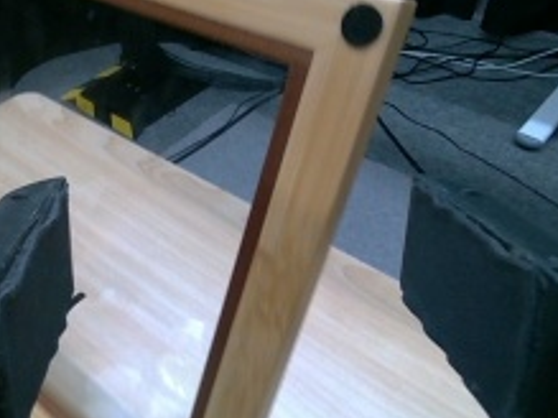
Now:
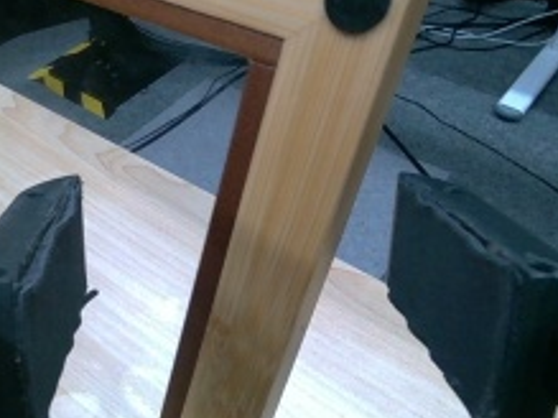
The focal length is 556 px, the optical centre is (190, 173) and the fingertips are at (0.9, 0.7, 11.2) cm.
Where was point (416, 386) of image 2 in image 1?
[423, 368]
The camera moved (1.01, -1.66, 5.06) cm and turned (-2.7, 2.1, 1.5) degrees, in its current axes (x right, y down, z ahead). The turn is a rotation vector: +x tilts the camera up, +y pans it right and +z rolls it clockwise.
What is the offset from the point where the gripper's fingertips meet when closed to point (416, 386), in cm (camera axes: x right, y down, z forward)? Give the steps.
In image 1: (423, 368)
Lens distortion: small
Corrected for the turn = (423, 368) rotated by (2.7, -2.1, -1.5) degrees = (401, 331)
Shift in y = 331 - 386 = -55 px
Pixels from centre = 331 - 173 = 158 px
Depth = (focal length · move down - pixels from centre · move ahead) / shift = (556 · (-1.66) - 158 · 5.06) / (-55) = (-922.96 - 799.48) / (-55) = -1722.44 / (-55) = 31.3 cm
Right of the camera ≈ 12.9 cm
Down from the camera ≈ 12.1 cm
From the fingertips = (right, down, depth) - fingertips = (12.9, 12.1, 31.3) - (0.9, 0.7, 11.2) = (12.0, 11.4, 20.1) cm
Between the fingers? no
